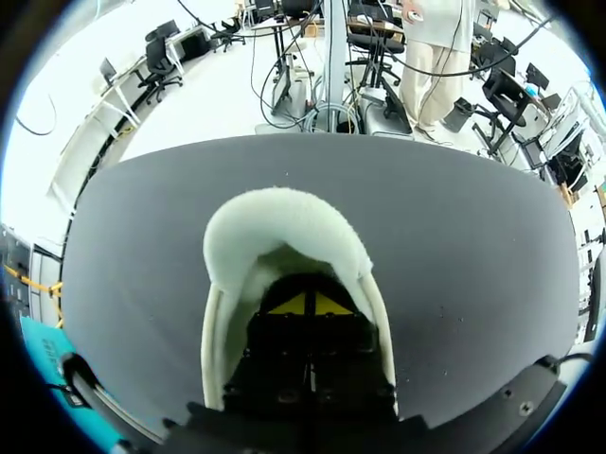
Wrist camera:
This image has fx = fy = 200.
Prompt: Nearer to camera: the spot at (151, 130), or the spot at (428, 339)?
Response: the spot at (428, 339)

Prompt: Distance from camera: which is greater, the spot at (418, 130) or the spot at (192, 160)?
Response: the spot at (418, 130)

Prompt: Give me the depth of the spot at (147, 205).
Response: 19.2 centimetres

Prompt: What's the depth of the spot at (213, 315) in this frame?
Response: 6.8 centimetres

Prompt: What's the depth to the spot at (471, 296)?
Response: 12.9 centimetres

